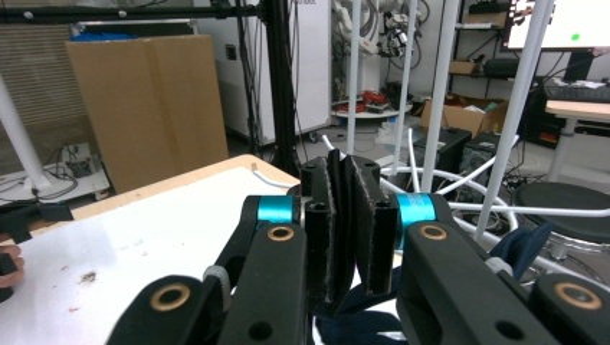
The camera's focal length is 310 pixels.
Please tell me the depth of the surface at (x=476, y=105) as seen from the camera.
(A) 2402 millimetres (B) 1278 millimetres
A
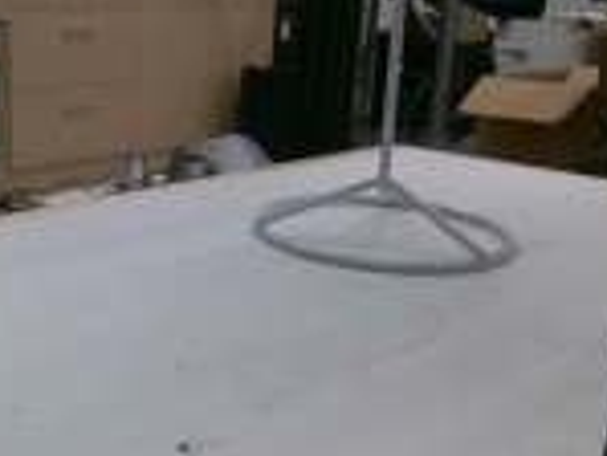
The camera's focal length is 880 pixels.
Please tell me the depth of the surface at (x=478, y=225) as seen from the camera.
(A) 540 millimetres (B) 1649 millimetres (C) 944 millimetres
A
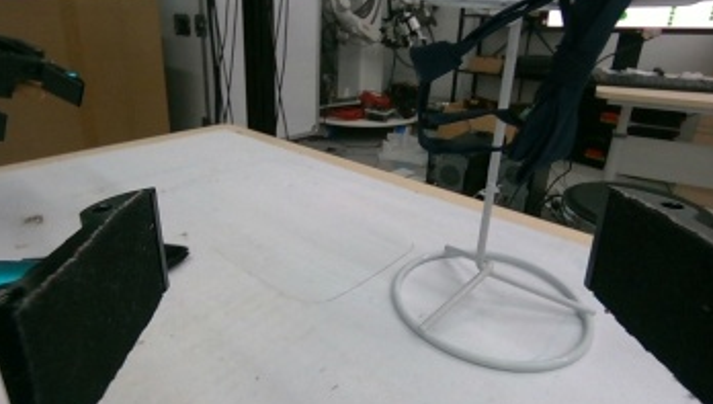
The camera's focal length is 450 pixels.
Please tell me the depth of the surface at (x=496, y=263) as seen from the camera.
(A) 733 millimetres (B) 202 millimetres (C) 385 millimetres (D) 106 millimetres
C
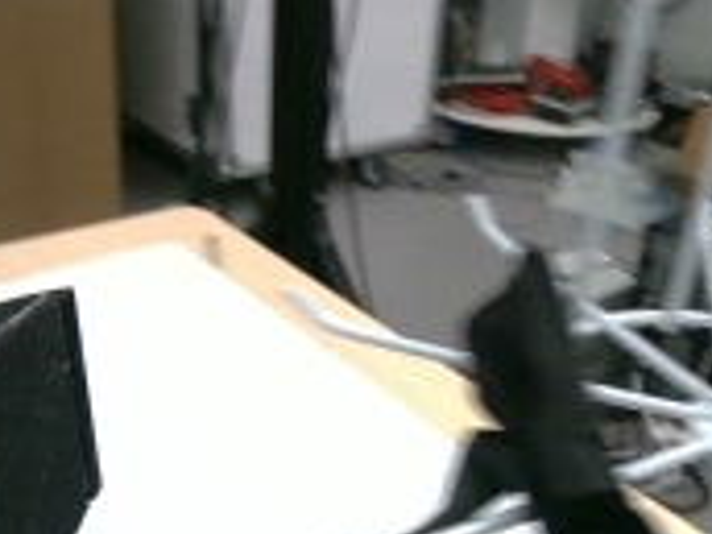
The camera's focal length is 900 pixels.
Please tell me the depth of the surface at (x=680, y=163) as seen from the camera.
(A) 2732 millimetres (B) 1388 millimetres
A
